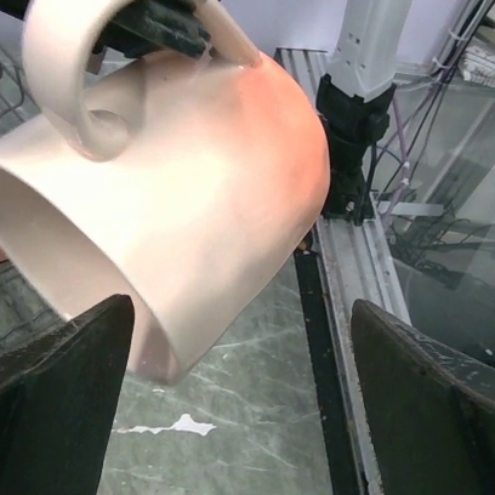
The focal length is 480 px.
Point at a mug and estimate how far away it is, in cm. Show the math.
Pixel: (165, 186)
Opposite edges: (23, 55), (272, 275)
Apparent span = sqrt((272 - 23)^2 + (275 - 55)^2) = 332 px
Actual span ≈ 8.6 cm
Depth = focal length * actual span / apparent span = 480 * 8.6 / 332 = 12.4 cm
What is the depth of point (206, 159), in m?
0.121
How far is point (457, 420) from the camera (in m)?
0.082
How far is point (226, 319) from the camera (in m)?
0.135
